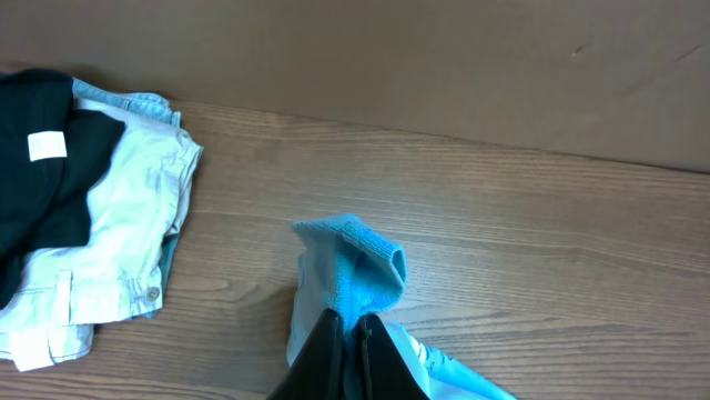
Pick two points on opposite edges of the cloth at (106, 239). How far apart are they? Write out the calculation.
Real size ~ 27.5 cm
Endpoints: (61, 361), (150, 120)
Size in the image = sqrt((150 - 61)**2 + (361 - 120)**2) = 257 px
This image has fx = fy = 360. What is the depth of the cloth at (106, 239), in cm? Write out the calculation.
Depth = focal length * real size / size in the image = 360 * 27.5 / 257 = 38.5 cm
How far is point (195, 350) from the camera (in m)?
0.43
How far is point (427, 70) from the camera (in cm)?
41.1
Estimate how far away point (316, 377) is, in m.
0.06
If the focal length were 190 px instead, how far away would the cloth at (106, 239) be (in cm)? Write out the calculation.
Depth = focal length * real size / size in the image = 190 * 27.5 / 257 = 20.3 cm
